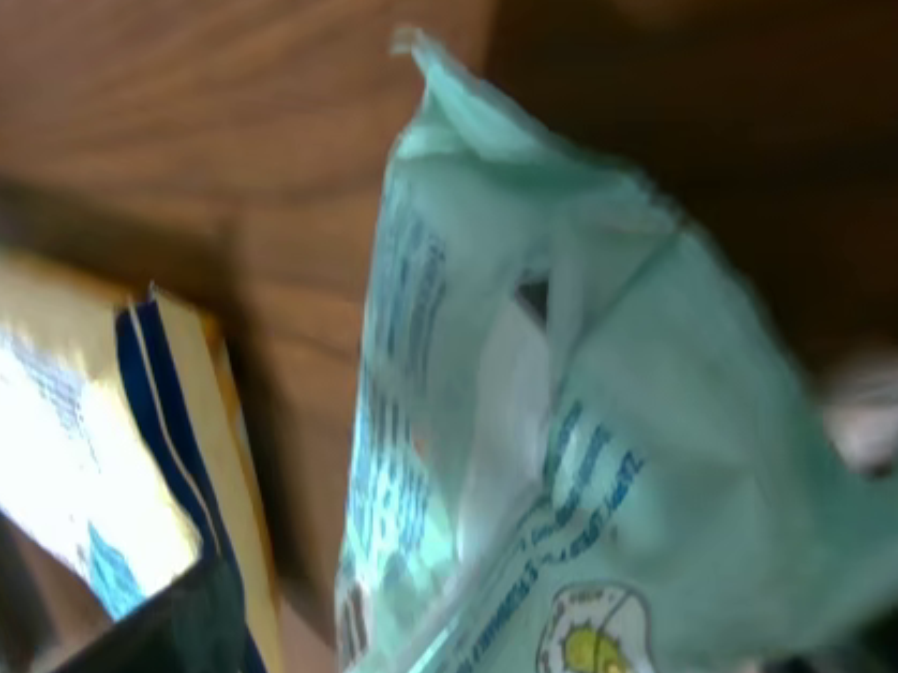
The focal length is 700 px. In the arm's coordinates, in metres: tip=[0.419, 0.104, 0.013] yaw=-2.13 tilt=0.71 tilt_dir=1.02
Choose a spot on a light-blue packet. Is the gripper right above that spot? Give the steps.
Light-blue packet: at (620, 536)
Going straight down, the gripper lands at: (472, 597)
Gap right in the image ≈ 0.023 m
Gap up in the image ≈ 0.026 m
Image right, in the arm's axes = (cos(yaw), sin(yaw)) = (cos(-2.13), sin(-2.13)) = (-0.531, -0.848)
Image up, in the arm's axes = (-sin(yaw), cos(yaw)) = (0.848, -0.531)
Move = gap right × image right + gap up × image up = 0.023 × (-0.531, -0.848) + 0.026 × (0.848, -0.531) = (0.010, -0.033) m
Target = tip + move = (0.419, 0.104) + (0.010, -0.033) = (0.429, 0.071) m
Distance to move = √(0.010² + (-0.033)²) = 0.034 m
Lined up (within 0.02 m)? 0.034 ≥ 0.02, so no
